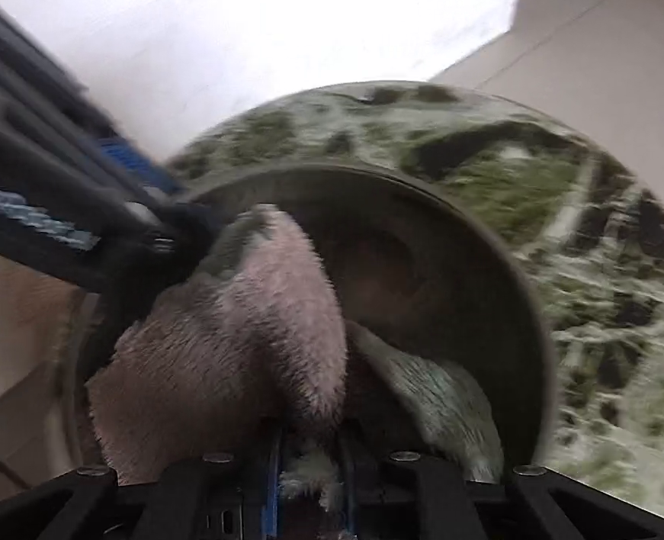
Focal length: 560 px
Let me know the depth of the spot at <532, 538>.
70 millimetres
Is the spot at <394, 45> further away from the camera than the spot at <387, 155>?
Yes
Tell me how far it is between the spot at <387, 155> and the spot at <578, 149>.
102 millimetres
